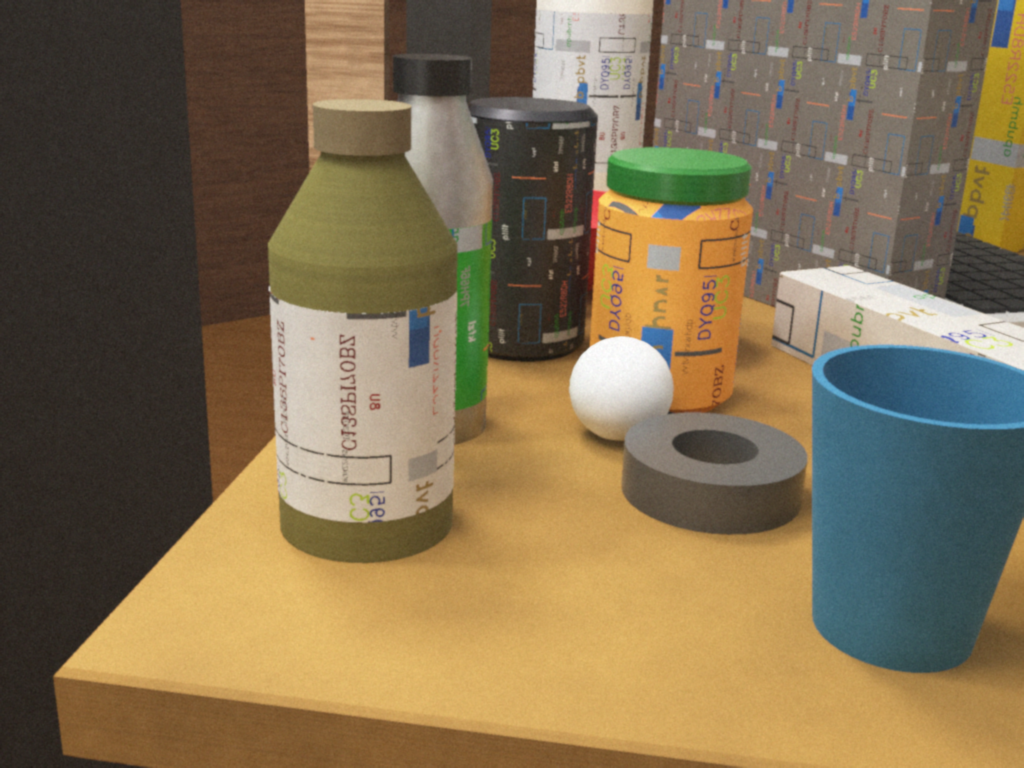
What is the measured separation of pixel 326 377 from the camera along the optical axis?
34.1 cm

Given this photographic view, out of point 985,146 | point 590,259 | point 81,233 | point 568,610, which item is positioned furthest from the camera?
point 81,233

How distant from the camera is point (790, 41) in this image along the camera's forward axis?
0.62 metres

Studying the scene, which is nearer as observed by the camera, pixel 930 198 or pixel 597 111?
pixel 930 198

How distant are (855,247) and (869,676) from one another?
34.0 centimetres

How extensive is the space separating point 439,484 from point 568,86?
20.89 inches

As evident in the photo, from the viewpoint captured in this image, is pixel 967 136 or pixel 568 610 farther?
pixel 967 136

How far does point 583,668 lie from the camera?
312 millimetres

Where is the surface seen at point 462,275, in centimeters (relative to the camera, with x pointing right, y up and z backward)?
(-1.9, 4.2, -43.1)

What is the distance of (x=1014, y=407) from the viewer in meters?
0.32

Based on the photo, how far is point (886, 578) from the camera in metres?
0.30

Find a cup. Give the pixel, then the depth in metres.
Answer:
(912, 499), 0.292 metres

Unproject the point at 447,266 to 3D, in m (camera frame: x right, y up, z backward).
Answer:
(-0.020, 0.037, -0.346)

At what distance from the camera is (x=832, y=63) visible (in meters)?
0.60

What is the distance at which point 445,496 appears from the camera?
37.5 cm

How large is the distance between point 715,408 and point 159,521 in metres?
0.81

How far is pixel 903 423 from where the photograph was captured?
0.28 meters

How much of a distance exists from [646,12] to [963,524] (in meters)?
0.62
